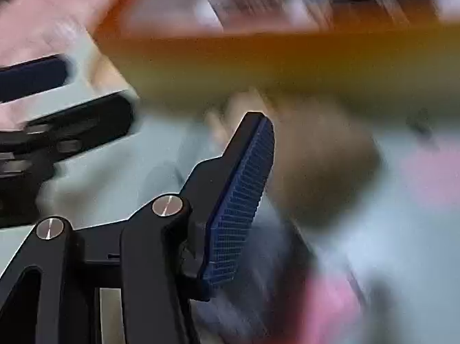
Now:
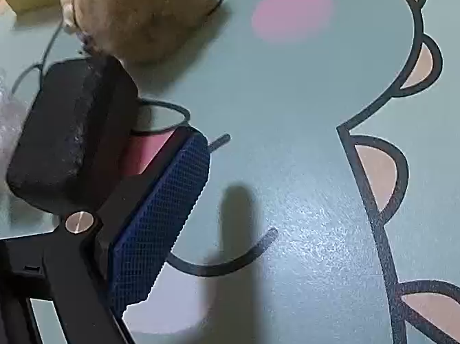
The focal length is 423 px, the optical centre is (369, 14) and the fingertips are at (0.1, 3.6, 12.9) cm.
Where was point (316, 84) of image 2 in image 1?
out of view
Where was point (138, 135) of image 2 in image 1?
[305, 280]
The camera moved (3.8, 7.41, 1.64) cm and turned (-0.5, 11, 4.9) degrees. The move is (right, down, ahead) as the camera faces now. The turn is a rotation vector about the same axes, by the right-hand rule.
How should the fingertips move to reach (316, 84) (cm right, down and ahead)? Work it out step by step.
Match in image 1: out of view, so can't triangulate
Depth by eye ≈ 14.4 cm
Right of the camera = (x - centre x) * depth / focal length = (316 - 369) * 14.4 / 423 = -1.8 cm
Down from the camera = (y - centre y) * depth / focal length = (84 - 14) * 14.4 / 423 = 2.4 cm
From the fingertips = (right, down, depth) - fingertips = (-1.8, 2.4, 14.4) - (0.1, 3.6, 12.9) = (-1.9, -1.2, 1.5) cm
Would closing now pinch that exact spot? no
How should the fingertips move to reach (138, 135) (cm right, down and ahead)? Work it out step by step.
Match in image 1: (305, 280)
Lens distortion: too large to triangulate
Depth by eye ≈ 13.3 cm
Right of the camera ≈ -8.4 cm
Down from the camera ≈ 4.4 cm
From the fingertips = (right, down, depth) - fingertips = (-8.4, 4.4, 13.3) - (0.1, 3.6, 12.9) = (-8.5, 0.8, 0.4) cm
Would closing now pinch that exact spot? no
